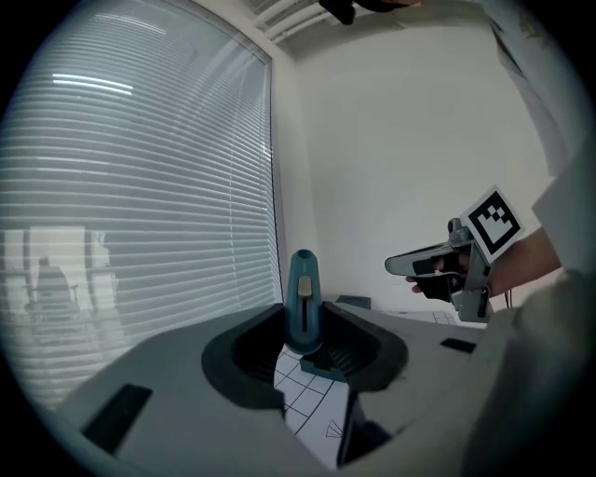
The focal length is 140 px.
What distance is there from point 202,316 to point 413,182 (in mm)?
852

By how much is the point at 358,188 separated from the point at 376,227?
0.199 metres

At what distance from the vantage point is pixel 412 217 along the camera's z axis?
19.12 inches

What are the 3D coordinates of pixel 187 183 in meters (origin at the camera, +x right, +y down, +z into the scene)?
(-0.267, -0.129, 0.270)

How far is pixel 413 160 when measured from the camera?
468mm

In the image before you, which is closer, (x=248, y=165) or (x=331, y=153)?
(x=248, y=165)

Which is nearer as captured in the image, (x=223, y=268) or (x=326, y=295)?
(x=223, y=268)

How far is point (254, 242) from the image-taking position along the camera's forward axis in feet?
1.422

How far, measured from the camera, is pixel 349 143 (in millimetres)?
614

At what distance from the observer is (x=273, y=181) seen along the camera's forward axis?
49.4 cm

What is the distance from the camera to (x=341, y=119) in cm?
62.9

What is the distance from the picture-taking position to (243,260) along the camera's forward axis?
394 millimetres

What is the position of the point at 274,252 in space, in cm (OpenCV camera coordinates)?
(-8.9, 5.1, 48.4)

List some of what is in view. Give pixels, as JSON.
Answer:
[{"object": "knife", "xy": [304, 299]}]

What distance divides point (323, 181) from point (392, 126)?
1.473 ft

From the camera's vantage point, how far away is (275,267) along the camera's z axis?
483mm

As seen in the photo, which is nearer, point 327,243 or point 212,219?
point 212,219

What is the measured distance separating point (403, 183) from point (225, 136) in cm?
69.2
